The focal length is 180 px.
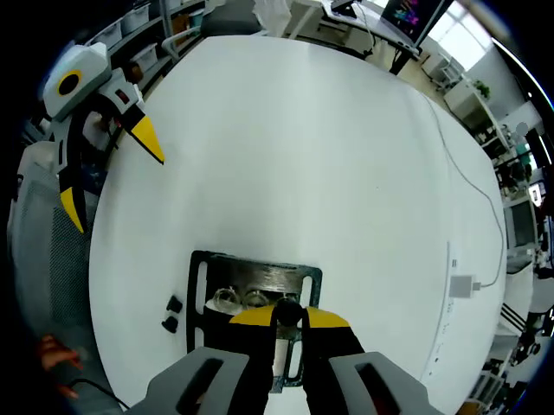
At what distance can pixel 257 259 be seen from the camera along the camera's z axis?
0.598 ft

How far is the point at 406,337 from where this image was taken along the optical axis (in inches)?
7.44

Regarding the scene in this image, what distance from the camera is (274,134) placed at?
21.5cm

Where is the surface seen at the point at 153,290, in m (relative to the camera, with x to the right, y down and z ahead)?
(-0.148, 0.079, 0.155)

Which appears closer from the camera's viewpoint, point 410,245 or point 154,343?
point 154,343

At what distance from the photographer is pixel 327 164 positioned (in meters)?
0.218

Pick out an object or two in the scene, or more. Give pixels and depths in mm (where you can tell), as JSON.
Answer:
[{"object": "clamped glass vials", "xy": [229, 298]}, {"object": "vise", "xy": [200, 286], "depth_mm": 165}]

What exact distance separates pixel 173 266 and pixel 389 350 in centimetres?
30.3

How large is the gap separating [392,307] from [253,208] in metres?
0.218

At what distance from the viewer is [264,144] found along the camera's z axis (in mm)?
210

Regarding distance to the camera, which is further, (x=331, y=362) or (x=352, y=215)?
(x=352, y=215)

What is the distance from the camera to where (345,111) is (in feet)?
0.808

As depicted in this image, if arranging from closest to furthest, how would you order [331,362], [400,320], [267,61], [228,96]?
[331,362]
[400,320]
[228,96]
[267,61]

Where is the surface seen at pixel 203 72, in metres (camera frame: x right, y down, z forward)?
(-0.148, -0.267, 0.227)

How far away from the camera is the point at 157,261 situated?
0.163 m

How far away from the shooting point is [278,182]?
20.3cm

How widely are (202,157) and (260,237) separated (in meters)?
0.118

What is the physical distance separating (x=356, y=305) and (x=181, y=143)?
296 millimetres
